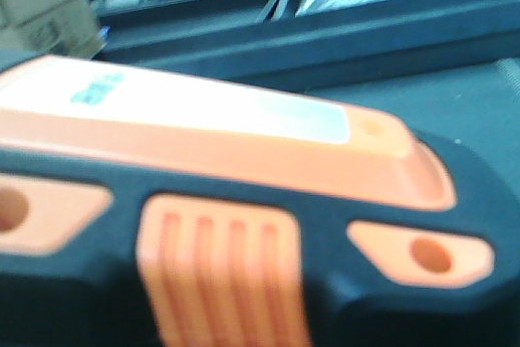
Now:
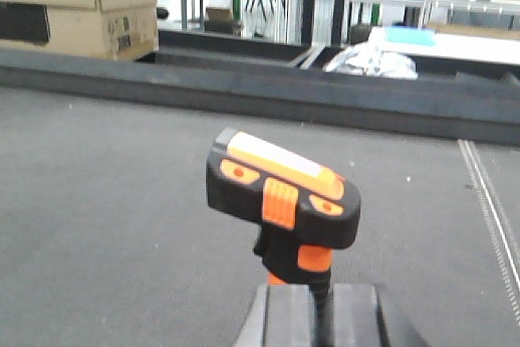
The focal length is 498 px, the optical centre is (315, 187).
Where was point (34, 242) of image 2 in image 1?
out of view
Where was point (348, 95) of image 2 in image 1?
[345, 44]
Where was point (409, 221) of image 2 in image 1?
hidden
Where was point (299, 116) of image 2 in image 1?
[291, 87]
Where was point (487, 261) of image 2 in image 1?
out of view
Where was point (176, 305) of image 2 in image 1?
out of view
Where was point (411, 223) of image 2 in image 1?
hidden
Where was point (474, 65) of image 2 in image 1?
out of view
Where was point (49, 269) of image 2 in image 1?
out of view
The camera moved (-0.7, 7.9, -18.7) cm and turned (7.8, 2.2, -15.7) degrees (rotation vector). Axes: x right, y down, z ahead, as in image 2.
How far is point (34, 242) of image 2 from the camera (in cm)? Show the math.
Same point in image 1: out of view, so can't triangulate
Estimated depth ≈ 53.6 cm
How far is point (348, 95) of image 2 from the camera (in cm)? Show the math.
Same point in image 1: (345, 44)
Lens distortion: small
Corrected for the turn = (345, 44) rotated by (-7.8, -2.2, 15.7) degrees = (353, 125)
Disparity in y = 125 − 95 = 30 px
Pixels from centre = 125 − 187 = -62 px
Depth = (focal length × move down − pixels from centre × move ahead) ÷ disparity = (498 × 7.9 − (-62) × (-18.7)) ÷ 30 = (3934.2 − 1159.4) ÷ 30 = 2774.8 ÷ 30 = 92.5 cm
